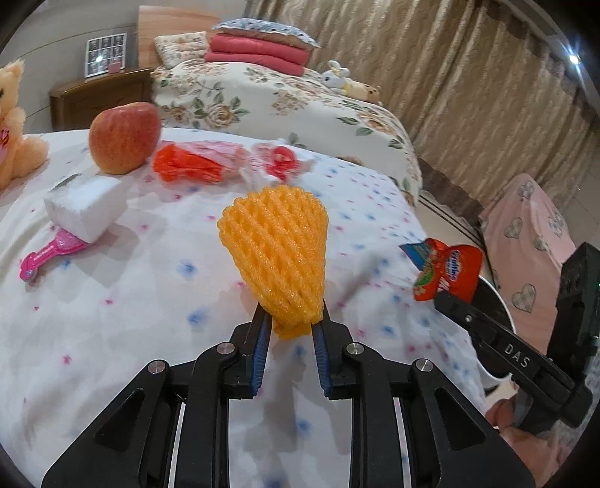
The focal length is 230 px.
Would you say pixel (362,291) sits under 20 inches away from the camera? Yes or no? Yes.
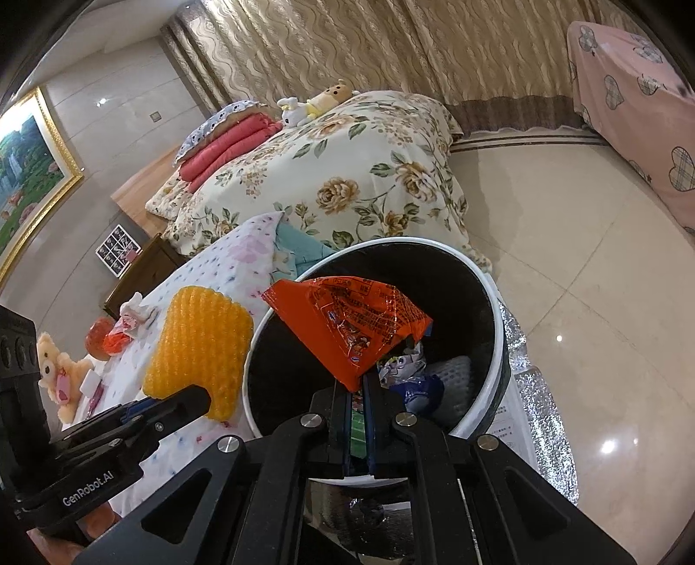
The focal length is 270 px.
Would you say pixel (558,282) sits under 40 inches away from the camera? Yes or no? Yes.
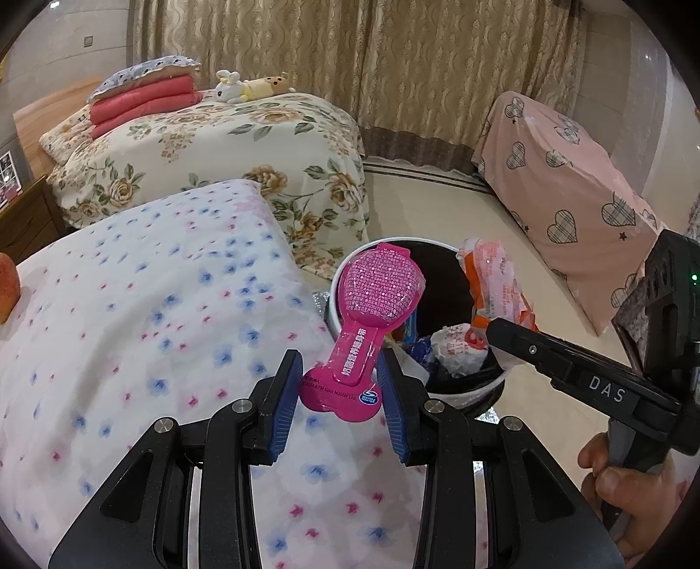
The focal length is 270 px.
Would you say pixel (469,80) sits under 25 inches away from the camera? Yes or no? No.
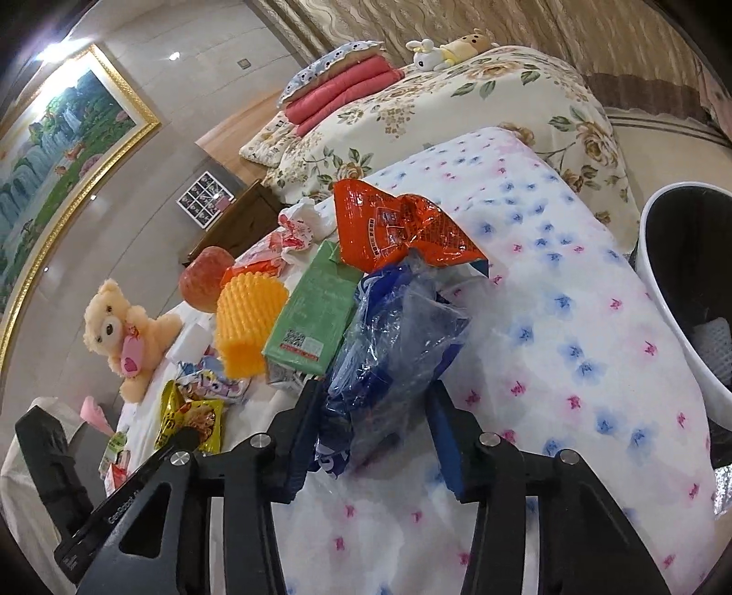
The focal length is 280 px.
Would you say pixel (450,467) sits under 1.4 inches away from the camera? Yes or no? No.
